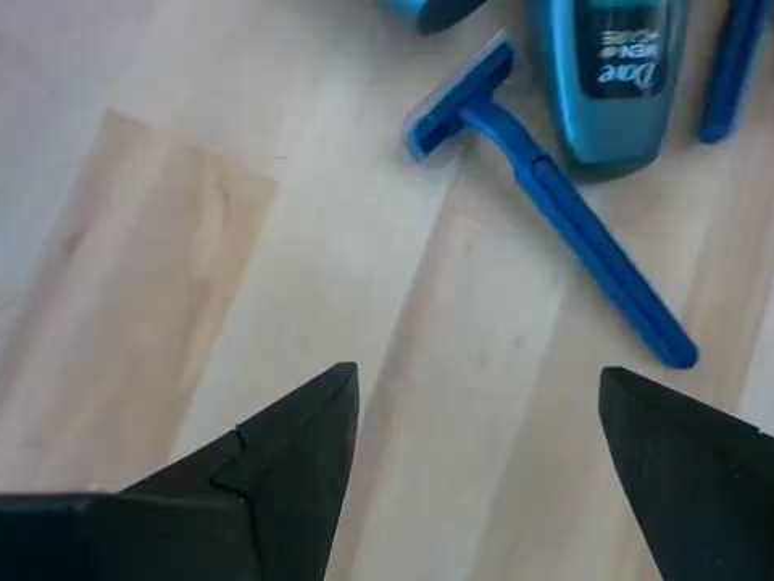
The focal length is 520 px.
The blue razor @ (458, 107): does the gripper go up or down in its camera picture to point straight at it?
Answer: up
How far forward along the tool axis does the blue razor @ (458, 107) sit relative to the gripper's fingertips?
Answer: 52 millimeters
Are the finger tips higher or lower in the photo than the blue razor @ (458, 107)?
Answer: lower
